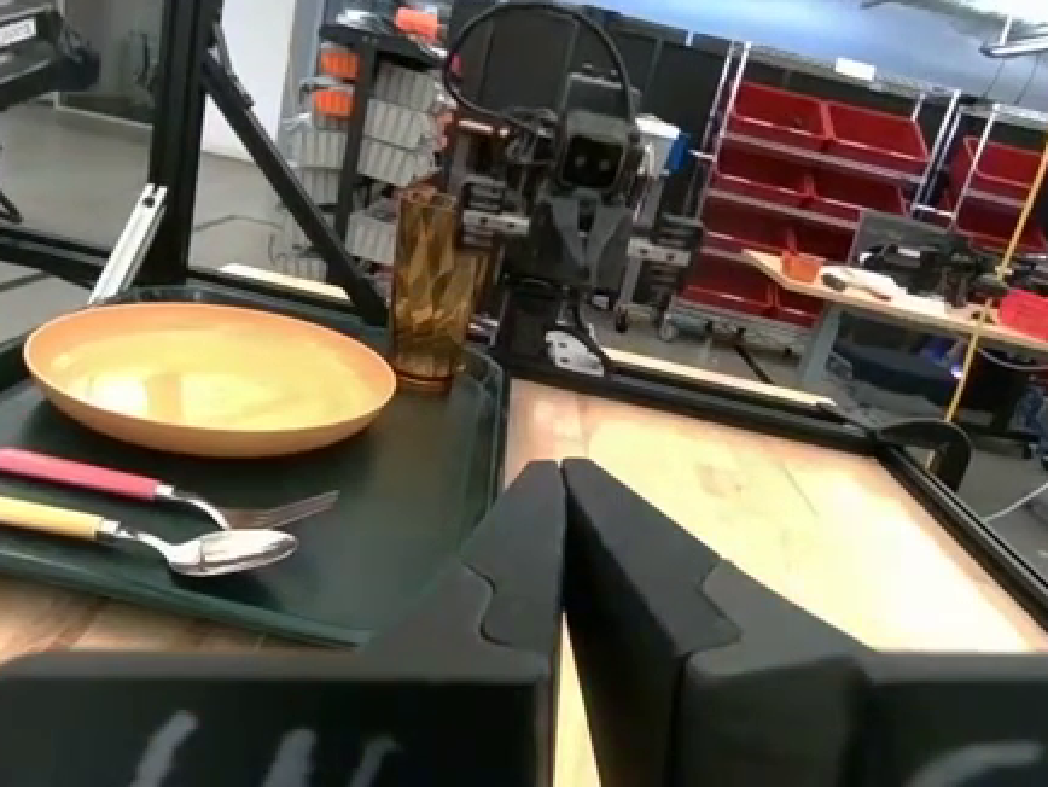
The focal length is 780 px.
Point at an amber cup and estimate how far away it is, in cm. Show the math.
Pixel: (440, 269)
Endpoints: (391, 285), (475, 293)
Size in the image = √((475 − 391)² + (293 − 285)²) = 84 px
True size ≈ 7.2 cm
Distance from the camera = focal length × true size / size in the image = 780 × 7.2 / 84 = 66.9 cm
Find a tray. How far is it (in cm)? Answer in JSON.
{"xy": [414, 471], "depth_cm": 52.7}
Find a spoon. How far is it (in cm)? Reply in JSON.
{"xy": [225, 554], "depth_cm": 37.3}
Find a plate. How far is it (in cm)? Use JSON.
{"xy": [216, 380], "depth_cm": 58.9}
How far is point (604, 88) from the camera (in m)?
0.603
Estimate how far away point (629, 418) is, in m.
0.713
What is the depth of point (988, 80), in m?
4.568
